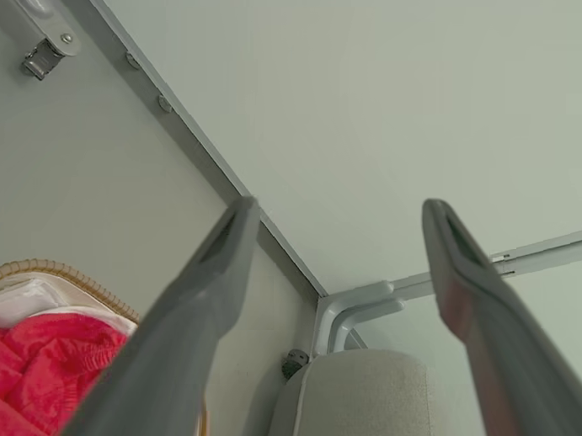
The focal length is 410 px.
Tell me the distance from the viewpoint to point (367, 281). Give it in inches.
About 37.8 in.
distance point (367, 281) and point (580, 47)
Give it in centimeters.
About 62.0 cm.
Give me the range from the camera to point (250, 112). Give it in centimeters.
About 73.4 cm.
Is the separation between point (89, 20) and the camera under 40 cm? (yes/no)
No.
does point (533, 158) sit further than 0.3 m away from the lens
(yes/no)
Yes.
